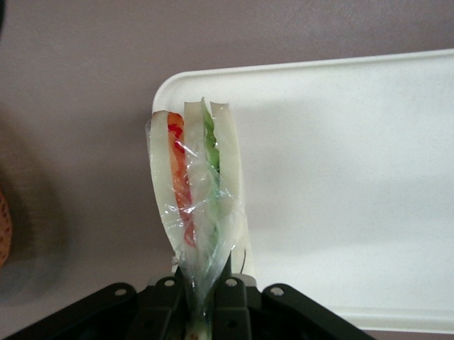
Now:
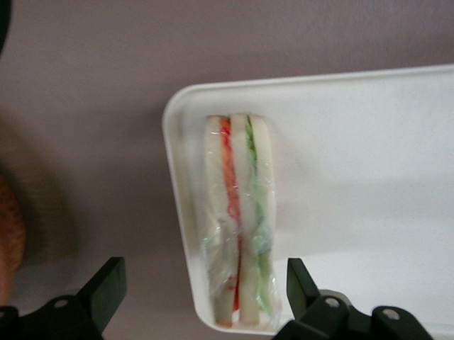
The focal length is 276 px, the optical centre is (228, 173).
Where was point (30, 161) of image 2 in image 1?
[18, 152]
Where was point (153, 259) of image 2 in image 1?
[144, 251]
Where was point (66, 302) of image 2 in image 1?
on the gripper
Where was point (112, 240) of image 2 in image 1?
[102, 232]
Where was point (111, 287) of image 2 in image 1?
on the gripper
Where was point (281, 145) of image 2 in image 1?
[270, 133]
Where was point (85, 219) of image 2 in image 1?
[74, 211]
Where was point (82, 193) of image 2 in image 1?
[71, 185]
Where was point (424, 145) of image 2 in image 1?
[409, 131]
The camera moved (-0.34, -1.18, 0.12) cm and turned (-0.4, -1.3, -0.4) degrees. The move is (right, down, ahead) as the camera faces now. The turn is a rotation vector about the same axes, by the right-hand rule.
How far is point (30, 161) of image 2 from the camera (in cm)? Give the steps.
In image 1: (18, 152)
Lens distortion: small
With the camera's turn undone = (18, 152) rotated by (0.4, 1.3, 0.4) degrees = (28, 149)
Parallax in y = 149 - 161 = -12 px
Pixels from centre = 149 - 173 = -24 px
Depth = (focal length * move down - pixels from centre * move ahead) / parallax = (276 * (-1.18) - (-24) * 0.12) / (-12) = (-325.68 - (-2.88)) / (-12) = -322.8 / (-12) = 26.9 cm
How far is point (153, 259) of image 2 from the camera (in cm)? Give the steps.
In image 1: (144, 251)
Lens distortion: small
With the camera's turn undone = (144, 251) rotated by (0.4, 1.3, 0.4) degrees = (150, 248)
Parallax in y = 248 - 259 = -11 px
Pixels from centre = 248 - 173 = 75 px
Depth = (focal length * move down - pixels from centre * move ahead) / parallax = (276 * (-1.18) - 75 * 0.12) / (-11) = (-325.68 - 9) / (-11) = -334.68 / (-11) = 30.4 cm
